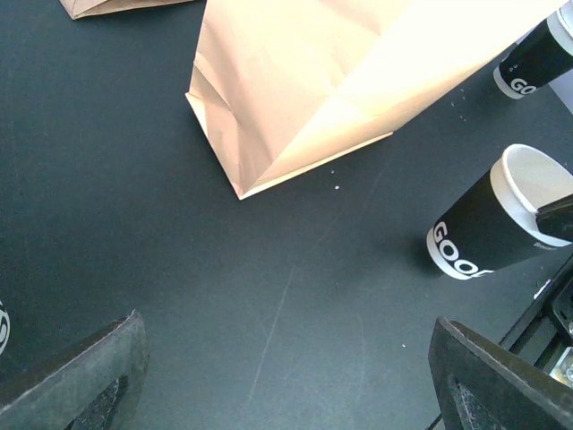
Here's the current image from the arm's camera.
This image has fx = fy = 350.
Should the operator aim the camera further right or left to frame the cup in the middle?
Answer: right
In the camera's view, would moving the gripper a little to the left bring it sideways nearer to the cup?
Answer: no
